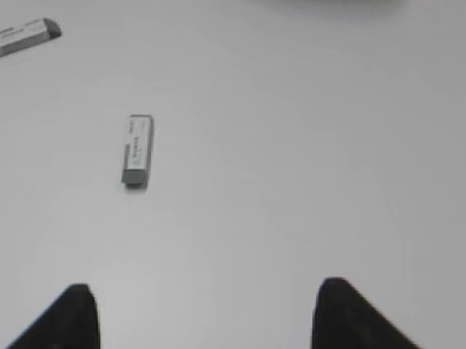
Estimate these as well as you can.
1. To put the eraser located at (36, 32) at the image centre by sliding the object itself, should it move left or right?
right
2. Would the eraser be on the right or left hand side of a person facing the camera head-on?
right
